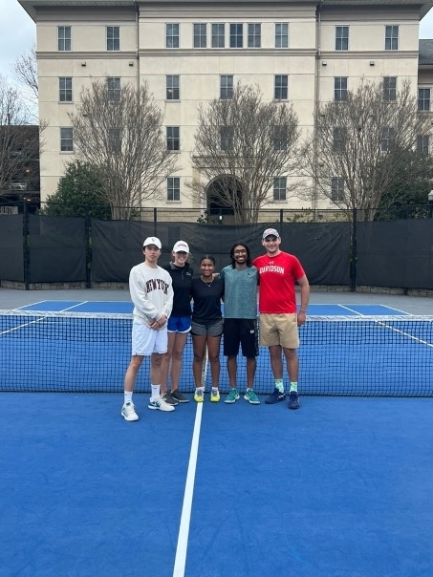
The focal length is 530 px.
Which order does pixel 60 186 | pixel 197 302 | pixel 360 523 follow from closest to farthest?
pixel 360 523 < pixel 197 302 < pixel 60 186

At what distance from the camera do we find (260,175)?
73.5ft

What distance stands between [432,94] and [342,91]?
754 centimetres

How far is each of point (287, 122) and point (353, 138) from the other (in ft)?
10.5

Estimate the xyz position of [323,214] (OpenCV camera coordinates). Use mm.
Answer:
(5202, -3600, 25625)

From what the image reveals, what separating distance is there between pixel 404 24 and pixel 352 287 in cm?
2472

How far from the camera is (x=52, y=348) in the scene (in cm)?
816

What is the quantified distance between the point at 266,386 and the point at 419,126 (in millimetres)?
18231

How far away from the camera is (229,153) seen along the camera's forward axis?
22438 mm

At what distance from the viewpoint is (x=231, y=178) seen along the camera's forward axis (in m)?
22.9

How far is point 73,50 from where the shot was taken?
34.0m

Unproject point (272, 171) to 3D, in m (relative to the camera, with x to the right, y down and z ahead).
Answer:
(2.41, -5.01, 22.56)

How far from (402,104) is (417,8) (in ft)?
58.5

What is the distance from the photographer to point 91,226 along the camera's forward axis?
17.5m

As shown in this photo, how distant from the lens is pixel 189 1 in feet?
107

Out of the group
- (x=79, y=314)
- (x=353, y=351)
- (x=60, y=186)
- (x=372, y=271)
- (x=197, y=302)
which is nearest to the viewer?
(x=197, y=302)

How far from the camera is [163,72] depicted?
32969 millimetres

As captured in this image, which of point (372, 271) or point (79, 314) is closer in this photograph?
point (79, 314)

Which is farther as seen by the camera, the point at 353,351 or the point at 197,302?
the point at 353,351

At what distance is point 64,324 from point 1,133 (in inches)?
659

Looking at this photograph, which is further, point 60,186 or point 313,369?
point 60,186

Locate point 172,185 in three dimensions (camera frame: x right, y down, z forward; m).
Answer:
(-2.77, -6.47, 33.22)

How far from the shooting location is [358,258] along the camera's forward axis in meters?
17.0
